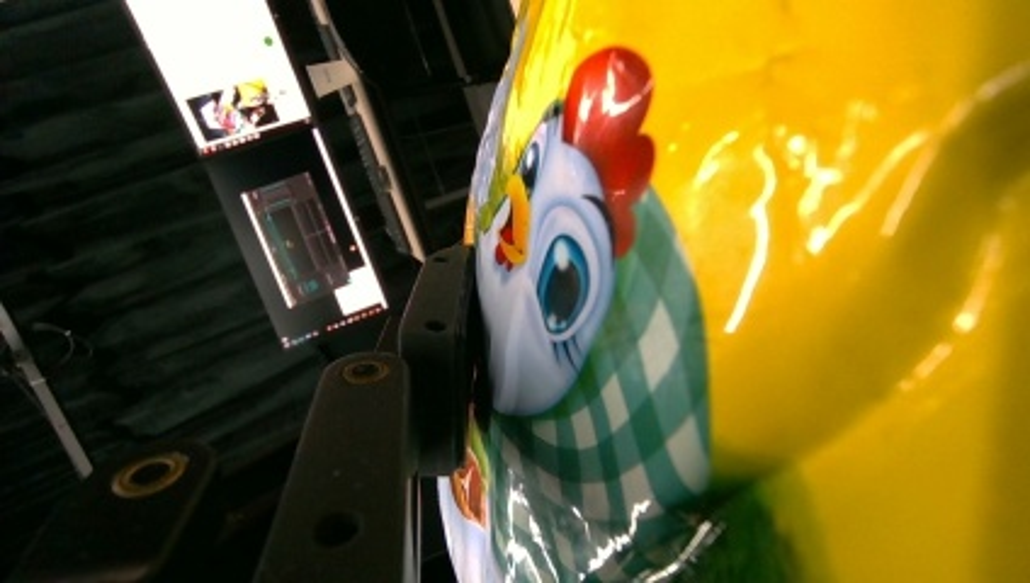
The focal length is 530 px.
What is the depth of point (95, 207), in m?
1.809
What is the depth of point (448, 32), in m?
1.359
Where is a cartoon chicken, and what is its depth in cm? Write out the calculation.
Pixel: (555, 239)
Edges: (493, 406), (629, 53)
Size in pixels = √((629 - 493)² + (406 - 53)²) = 378 px
True size ≈ 5.8 cm
Distance from the camera = focal length × true size / size in pixels = 530 × 5.8 / 378 = 8.1 cm
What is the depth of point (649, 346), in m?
0.062
